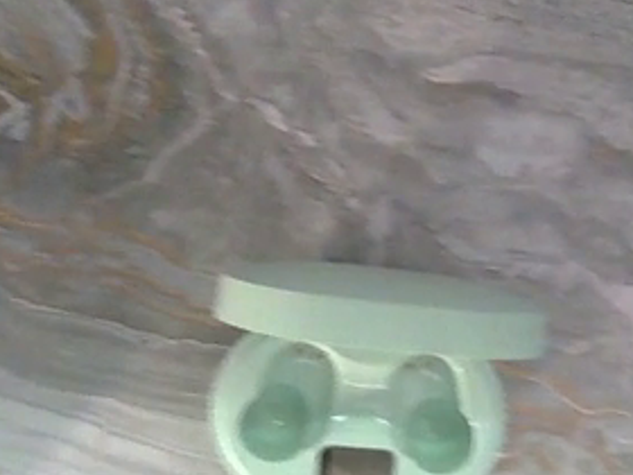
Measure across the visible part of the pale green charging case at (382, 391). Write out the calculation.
Actual size ≈ 5.9 cm
Opposite edges: (215, 378), (504, 402)
Size in pixels = sqrt((504 - 215)^2 + (402 - 378)^2) = 290 px
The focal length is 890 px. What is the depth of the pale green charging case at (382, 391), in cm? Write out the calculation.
Distance = focal length * actual size / size in pixels = 890 * 5.9 / 290 = 18.1 cm
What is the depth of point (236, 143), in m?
0.188
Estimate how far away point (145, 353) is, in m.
0.187
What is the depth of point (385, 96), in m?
0.192
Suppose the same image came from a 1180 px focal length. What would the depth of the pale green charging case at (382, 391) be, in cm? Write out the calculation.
Distance = focal length * actual size / size in pixels = 1180 * 5.9 / 290 = 24.0 cm
